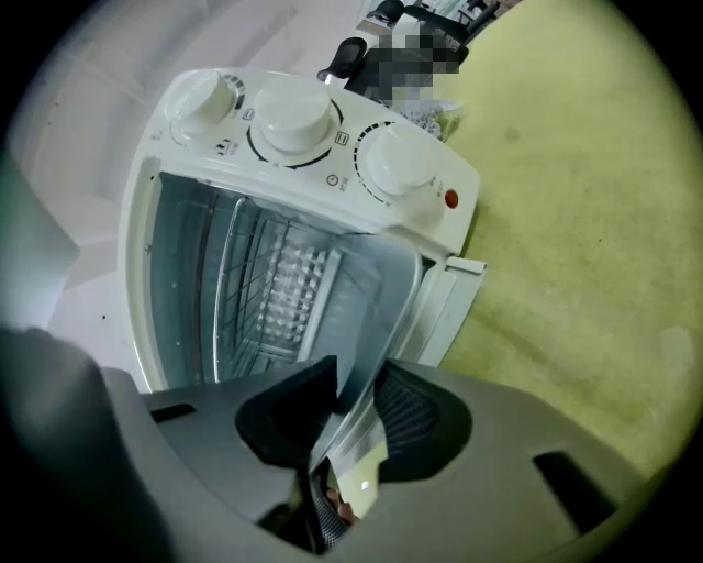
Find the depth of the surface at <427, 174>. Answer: The surface at <427, 174> is at a depth of 7.4 cm.
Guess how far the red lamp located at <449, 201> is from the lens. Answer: The red lamp located at <449, 201> lies at roughly 9.9 cm from the camera.
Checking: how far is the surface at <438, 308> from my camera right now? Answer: The estimated depth of the surface at <438, 308> from the camera is 10.7 cm.
